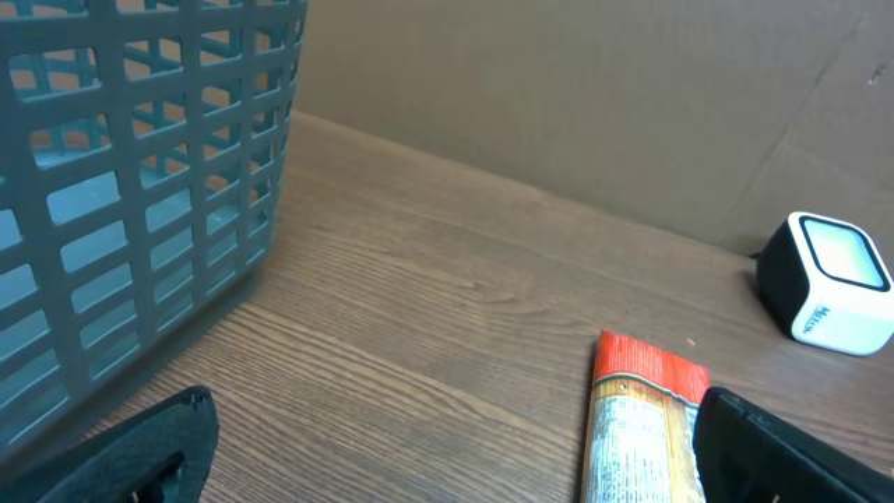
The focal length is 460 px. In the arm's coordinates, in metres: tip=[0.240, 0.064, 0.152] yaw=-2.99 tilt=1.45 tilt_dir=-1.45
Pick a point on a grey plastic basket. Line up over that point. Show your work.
Grey plastic basket: at (147, 84)
Spot straight below the gripper: below the image
Offset right in the image ~ -0.119 m
Offset up in the image ~ 0.115 m
Image right, in the arm's axes = (cos(yaw), sin(yaw)) = (cos(-2.99), sin(-2.99)) = (-0.989, -0.151)
Image up, in the arm's axes = (-sin(yaw), cos(yaw)) = (0.151, -0.989)
Move = offset right * image right + offset up * image up = -0.119 * (-0.989, -0.151) + 0.115 * (0.151, -0.989) = (0.135, -0.096) m
Target = tip + move = (0.240, 0.064) + (0.135, -0.096) = (0.375, -0.032) m
Distance to move = sqrt(0.135**2 + (-0.096)**2) = 0.166 m
Lined up before moving (within 0.02 m)? 0.166 >= 0.02, so no
